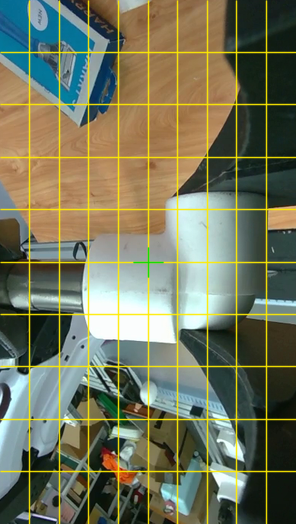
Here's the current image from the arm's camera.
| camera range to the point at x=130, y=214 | 527 millimeters |
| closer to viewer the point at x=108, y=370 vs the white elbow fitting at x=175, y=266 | The white elbow fitting at x=175, y=266 |
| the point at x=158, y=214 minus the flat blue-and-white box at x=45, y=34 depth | 131 millimeters |
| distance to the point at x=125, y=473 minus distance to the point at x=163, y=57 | 3311 millimeters |
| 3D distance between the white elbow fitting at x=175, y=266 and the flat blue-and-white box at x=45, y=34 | 391 millimeters |
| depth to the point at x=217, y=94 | 355 millimeters |
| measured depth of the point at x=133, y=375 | 870 millimeters |
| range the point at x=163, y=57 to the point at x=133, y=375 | 737 millimeters |
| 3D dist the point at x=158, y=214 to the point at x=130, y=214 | 54 millimeters |
